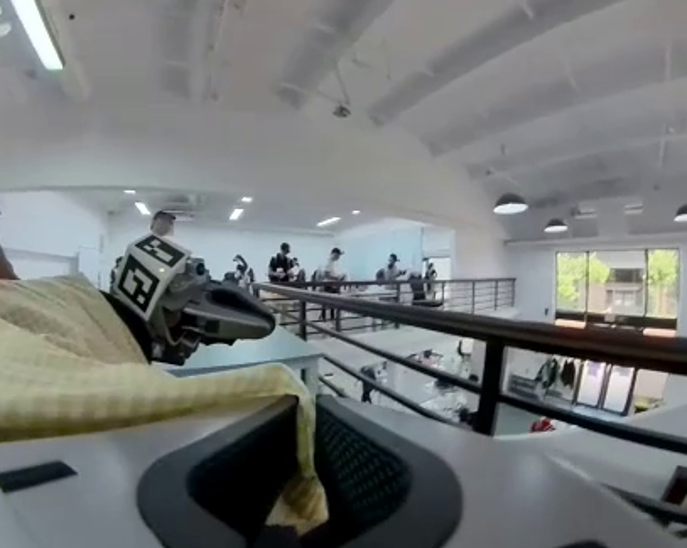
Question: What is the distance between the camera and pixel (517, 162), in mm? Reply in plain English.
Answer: The z-distance from the camera to pixel (517, 162) is 4700 mm.

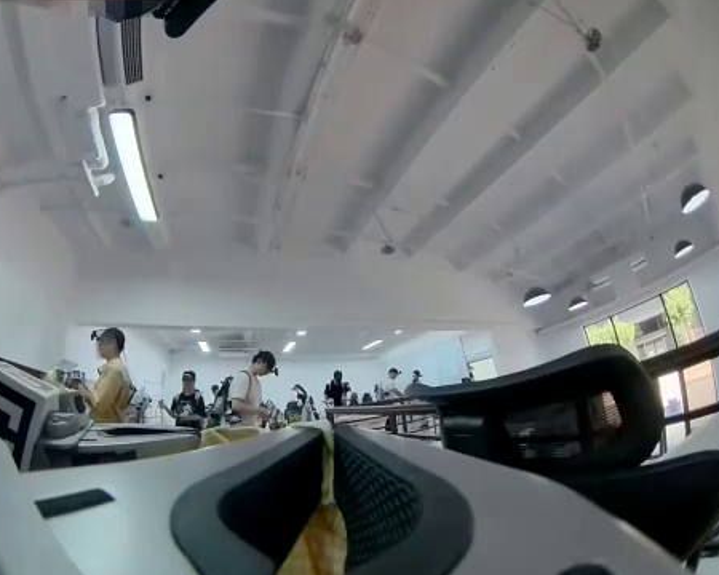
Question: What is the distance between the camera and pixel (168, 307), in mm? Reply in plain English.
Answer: The z-distance from the camera to pixel (168, 307) is 2835 mm.

